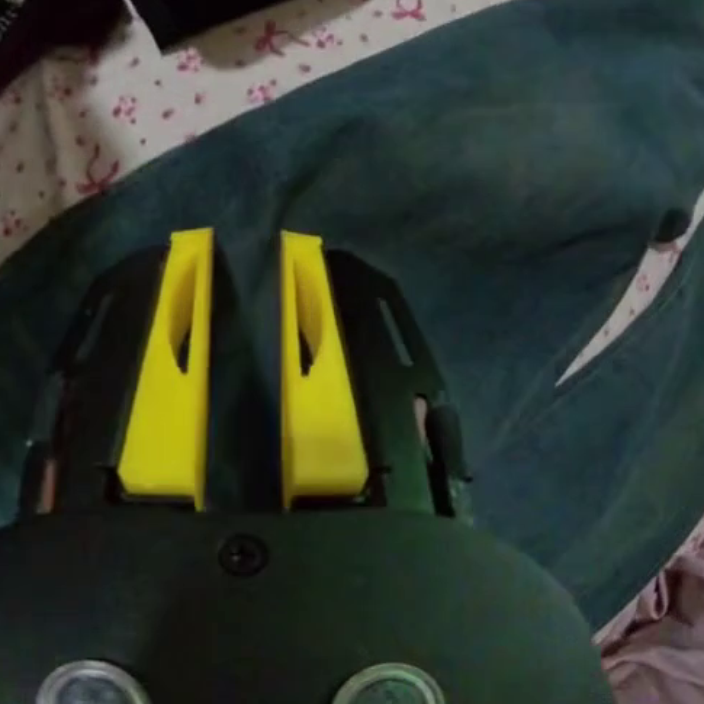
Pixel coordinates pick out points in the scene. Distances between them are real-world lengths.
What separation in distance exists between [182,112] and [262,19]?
83 millimetres

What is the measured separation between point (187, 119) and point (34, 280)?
124 millimetres

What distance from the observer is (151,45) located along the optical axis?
17.4 cm

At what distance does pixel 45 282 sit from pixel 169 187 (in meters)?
0.08

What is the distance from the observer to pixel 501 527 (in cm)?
24.8

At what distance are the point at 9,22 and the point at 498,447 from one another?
0.37 metres

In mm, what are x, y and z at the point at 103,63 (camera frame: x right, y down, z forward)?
(-143, -167, 168)

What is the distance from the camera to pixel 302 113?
187mm

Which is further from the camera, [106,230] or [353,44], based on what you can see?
[353,44]

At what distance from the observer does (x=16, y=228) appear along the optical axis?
6.66 inches

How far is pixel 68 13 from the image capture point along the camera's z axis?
13.8 cm

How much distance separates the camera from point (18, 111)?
156 millimetres

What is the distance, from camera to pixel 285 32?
7.68 inches

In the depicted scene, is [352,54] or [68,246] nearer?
[68,246]

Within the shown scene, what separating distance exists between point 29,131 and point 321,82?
7.09 inches

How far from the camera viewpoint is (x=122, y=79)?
0.17 m

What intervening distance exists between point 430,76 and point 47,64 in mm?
238

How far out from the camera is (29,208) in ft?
0.56

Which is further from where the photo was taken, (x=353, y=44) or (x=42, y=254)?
(x=353, y=44)

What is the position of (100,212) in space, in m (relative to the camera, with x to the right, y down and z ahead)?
(-0.122, -0.065, 0.166)

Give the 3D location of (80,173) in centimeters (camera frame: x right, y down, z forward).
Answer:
(-14.8, -9.3, 17.5)
